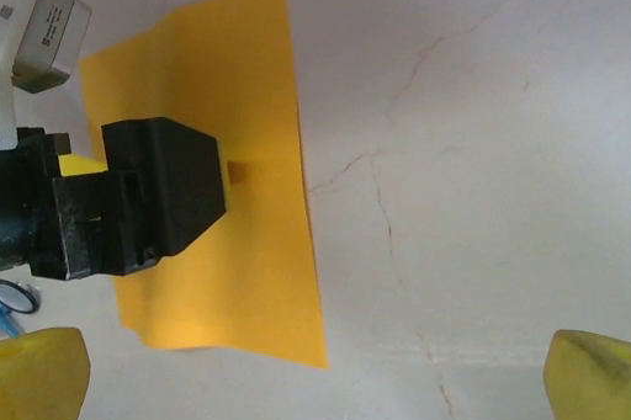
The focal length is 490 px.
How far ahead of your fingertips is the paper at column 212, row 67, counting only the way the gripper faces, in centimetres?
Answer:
The paper at column 212, row 67 is 19.6 centimetres ahead.
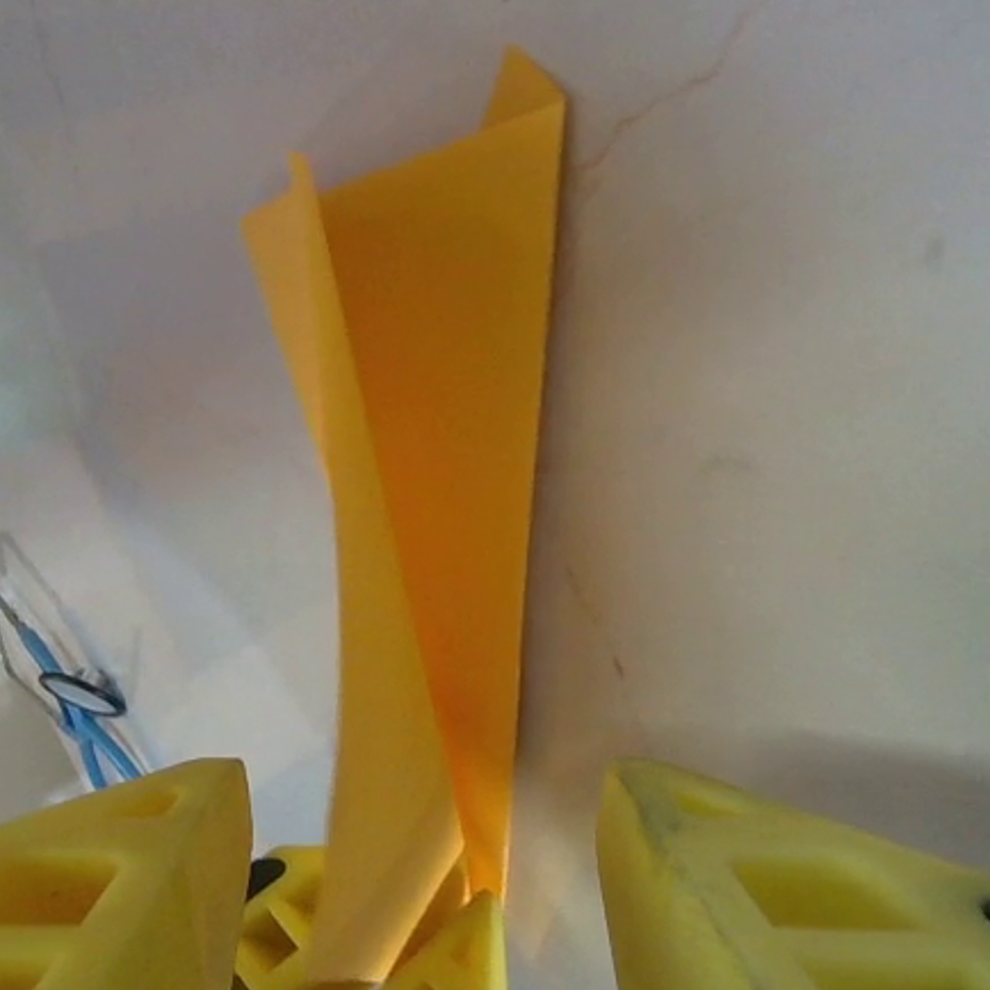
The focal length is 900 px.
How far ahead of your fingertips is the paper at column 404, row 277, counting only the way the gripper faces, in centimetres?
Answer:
The paper at column 404, row 277 is 7.1 centimetres ahead.
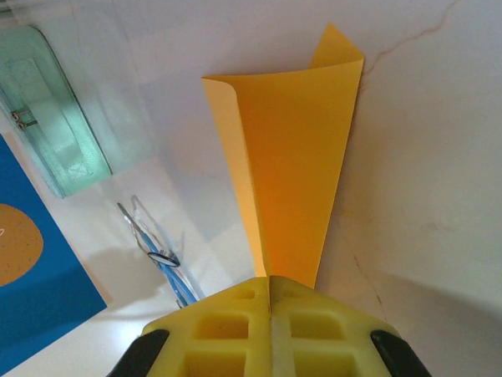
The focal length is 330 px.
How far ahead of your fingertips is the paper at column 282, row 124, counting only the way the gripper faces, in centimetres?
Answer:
The paper at column 282, row 124 is 2.4 centimetres ahead.
